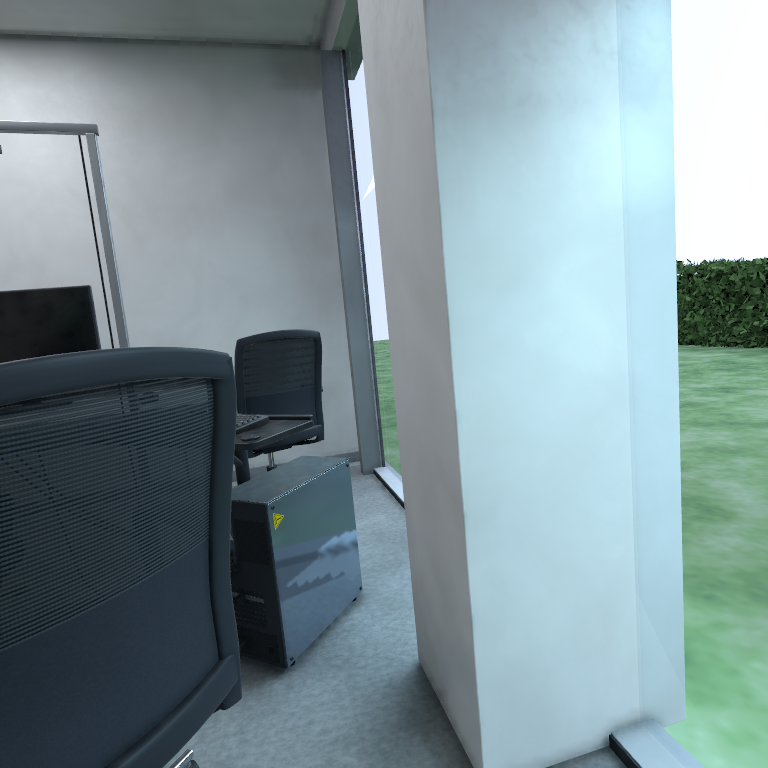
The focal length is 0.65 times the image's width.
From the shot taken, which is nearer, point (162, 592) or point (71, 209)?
point (162, 592)

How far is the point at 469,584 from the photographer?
96.5 centimetres

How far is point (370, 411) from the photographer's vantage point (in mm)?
3145

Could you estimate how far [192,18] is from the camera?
2.795 m

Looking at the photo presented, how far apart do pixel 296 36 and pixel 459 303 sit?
9.816 ft

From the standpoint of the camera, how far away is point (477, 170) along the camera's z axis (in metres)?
0.887

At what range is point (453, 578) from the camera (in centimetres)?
104.3

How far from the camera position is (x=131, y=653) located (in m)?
0.616

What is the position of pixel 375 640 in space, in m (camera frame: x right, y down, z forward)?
(-0.026, 0.776, 1.528)

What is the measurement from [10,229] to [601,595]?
341.4 cm

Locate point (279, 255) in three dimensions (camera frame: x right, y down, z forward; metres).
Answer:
(-0.673, -0.827, 3.253)

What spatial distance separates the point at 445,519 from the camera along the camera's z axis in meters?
1.047

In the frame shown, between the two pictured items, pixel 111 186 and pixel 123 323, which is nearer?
pixel 123 323

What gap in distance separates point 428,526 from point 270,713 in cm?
64.5

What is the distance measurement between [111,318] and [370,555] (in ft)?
7.072

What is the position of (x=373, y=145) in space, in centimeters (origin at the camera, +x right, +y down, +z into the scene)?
(-2.5, -57.7, 122.3)

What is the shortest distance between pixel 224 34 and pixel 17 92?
1.195m

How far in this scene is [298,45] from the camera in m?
3.157

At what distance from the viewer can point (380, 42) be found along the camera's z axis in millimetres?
1075

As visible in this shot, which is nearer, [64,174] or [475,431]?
[475,431]

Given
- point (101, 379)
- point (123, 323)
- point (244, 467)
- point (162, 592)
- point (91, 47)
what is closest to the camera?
point (101, 379)

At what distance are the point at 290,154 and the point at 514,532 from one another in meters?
2.956

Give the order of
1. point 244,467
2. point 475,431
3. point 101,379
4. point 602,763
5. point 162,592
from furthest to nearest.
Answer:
point 244,467
point 602,763
point 475,431
point 162,592
point 101,379
